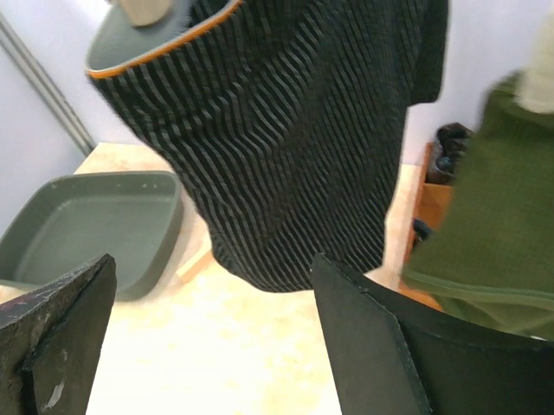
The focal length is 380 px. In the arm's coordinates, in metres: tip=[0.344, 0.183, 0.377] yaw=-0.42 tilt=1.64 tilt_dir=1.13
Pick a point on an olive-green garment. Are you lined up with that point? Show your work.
Olive-green garment: at (475, 261)
Where the gripper would land if lowered straight down: below the image
Offset right in the image ~ 0.090 m
Offset up in the image ~ -0.015 m (as if seen from straight overhead; perspective puts the point's pixel above the landing spot)
Image right, in the arm's axes = (cos(yaw), sin(yaw)) = (cos(-0.42), sin(-0.42)) = (0.913, -0.408)
Image up, in the arm's axes = (-sin(yaw), cos(yaw)) = (0.408, 0.913)
Move = offset right * image right + offset up * image up = 0.090 * (0.913, -0.408) + (-0.015) * (0.408, 0.913) = (0.076, -0.050) m
Target = tip + move = (0.344, 0.183) + (0.076, -0.050) = (0.420, 0.133) m
Distance to move = sqrt(0.076**2 + (-0.050)**2) = 0.091 m
Lined up (within 0.02 m)? 0.091 >= 0.02, so no
